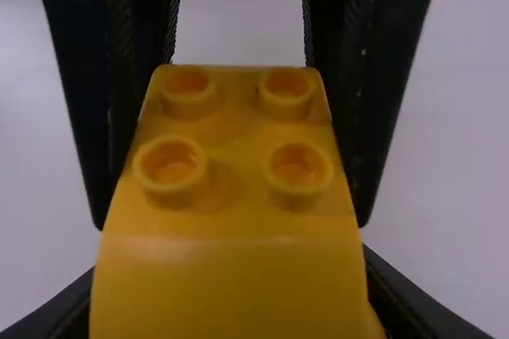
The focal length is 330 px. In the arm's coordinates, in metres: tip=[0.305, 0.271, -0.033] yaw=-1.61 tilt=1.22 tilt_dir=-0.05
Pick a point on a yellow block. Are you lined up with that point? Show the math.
Yellow block: at (232, 238)
Where the gripper would land, going straight down: (242, 261)
Gap right in the picture ≈ -0.002 m
Gap up in the picture ≈ -0.014 m, after correcting for the viewing angle (in raw pixels, the point is above the landing spot)
Picture right, in the arm's axes = (cos(yaw), sin(yaw)) = (cos(-1.61), sin(-1.61)) = (-0.039, -0.999)
Picture up, in the arm's axes = (-sin(yaw), cos(yaw)) = (0.999, -0.039)
Move = gap right × picture right + gap up × picture up = -0.002 × (-0.039, -0.999) + (-0.014) × (0.999, -0.039) = (-0.014, 0.003) m
New position = tip + move = (0.305, 0.271) + (-0.014, 0.003) = (0.291, 0.274) m
Distance to move = √((-0.014)² + 0.003²) = 0.014 m
Lined up (within 0.02 m)? 0.014 < 0.02, so yes
